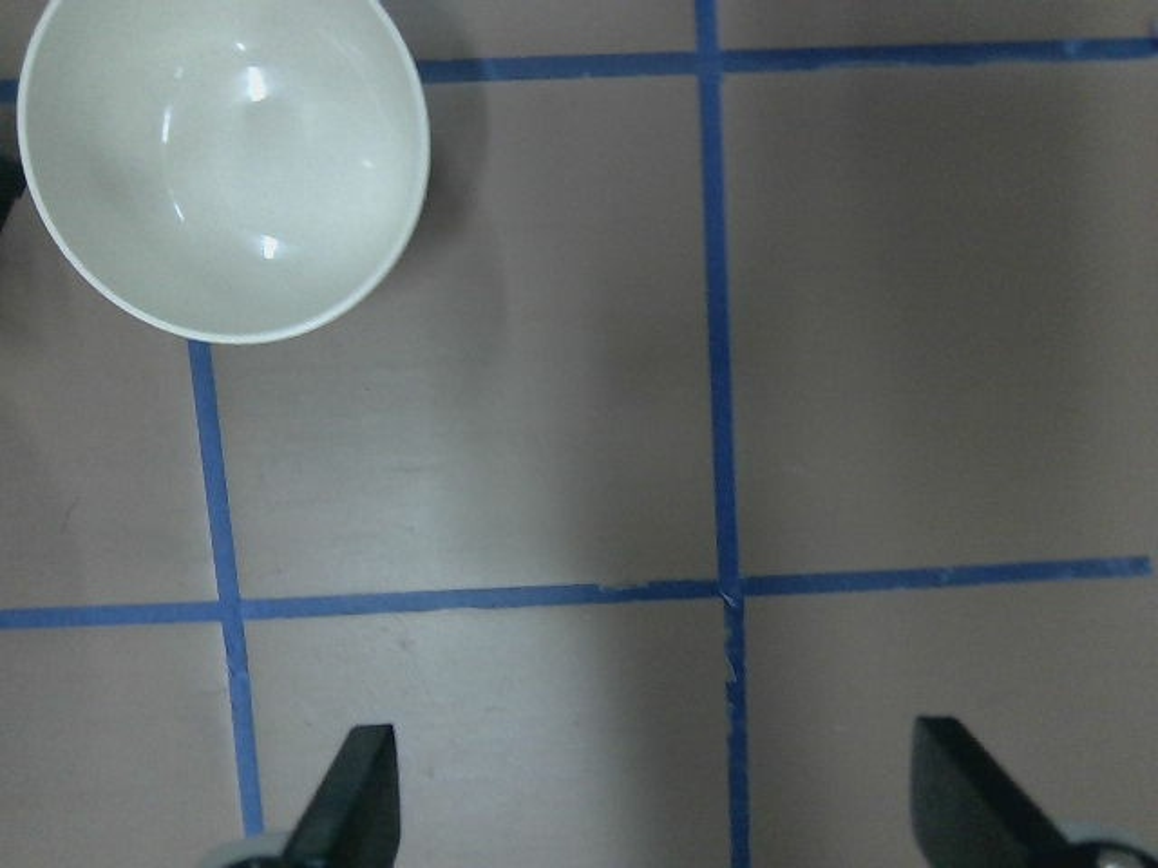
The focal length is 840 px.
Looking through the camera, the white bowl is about 37.4 centimeters away.
